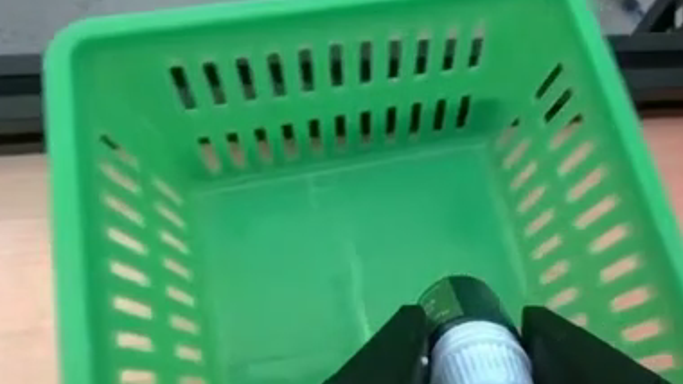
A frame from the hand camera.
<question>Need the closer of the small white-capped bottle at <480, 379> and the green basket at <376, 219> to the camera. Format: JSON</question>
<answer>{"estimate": "small white-capped bottle"}</answer>
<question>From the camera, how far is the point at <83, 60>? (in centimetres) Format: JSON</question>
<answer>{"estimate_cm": 12.3}</answer>
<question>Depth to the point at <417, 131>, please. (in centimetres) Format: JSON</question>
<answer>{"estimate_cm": 16.7}</answer>
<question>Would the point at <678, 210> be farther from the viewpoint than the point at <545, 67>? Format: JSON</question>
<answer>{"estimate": true}</answer>
